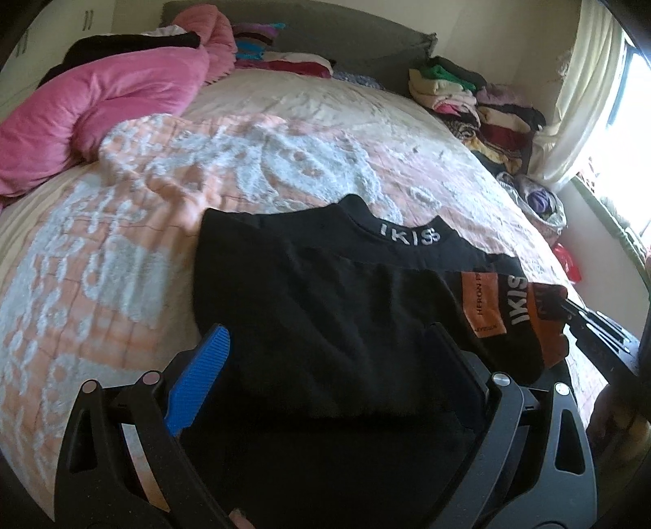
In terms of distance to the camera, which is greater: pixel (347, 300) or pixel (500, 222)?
pixel (500, 222)

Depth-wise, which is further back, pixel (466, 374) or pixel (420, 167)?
pixel (420, 167)

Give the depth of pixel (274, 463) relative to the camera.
0.103 m

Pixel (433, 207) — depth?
0.370 m

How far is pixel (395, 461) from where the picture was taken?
0.116 m

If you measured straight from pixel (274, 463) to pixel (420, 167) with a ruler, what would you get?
0.559 m

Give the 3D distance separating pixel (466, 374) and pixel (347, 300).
0.118 m

